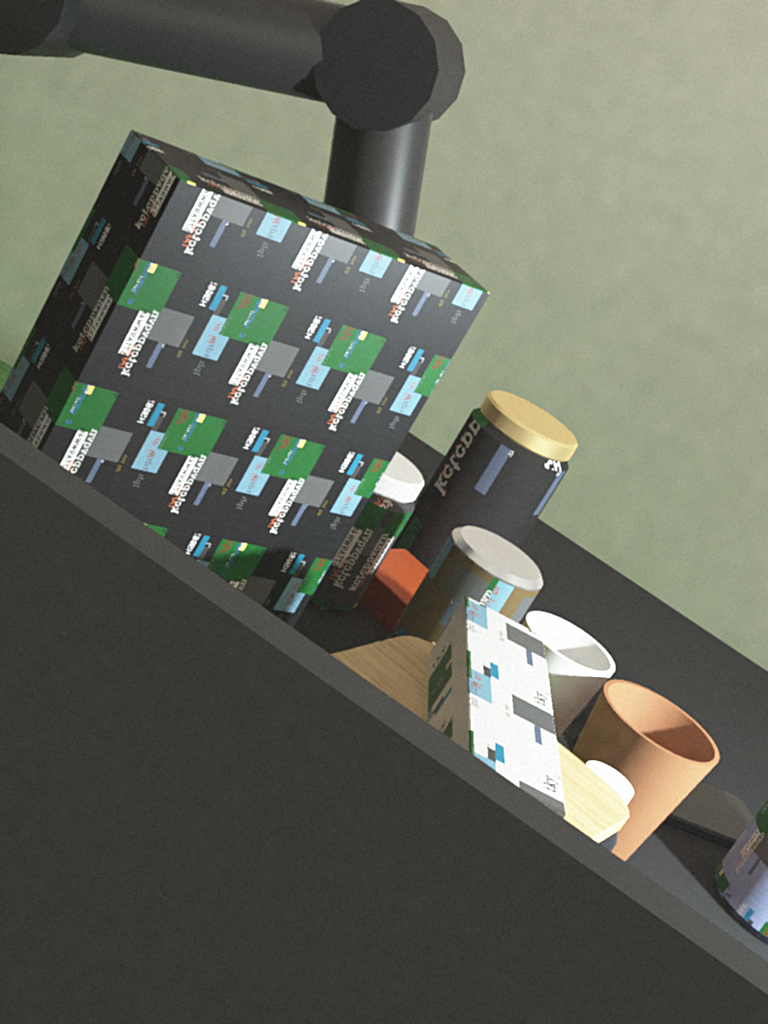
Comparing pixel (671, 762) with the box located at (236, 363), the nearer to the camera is the box located at (236, 363).
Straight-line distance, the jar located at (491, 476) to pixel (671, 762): 32 centimeters.
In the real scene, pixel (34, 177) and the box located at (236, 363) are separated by 304 centimeters, point to point.
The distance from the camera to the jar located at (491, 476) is 128 centimeters.
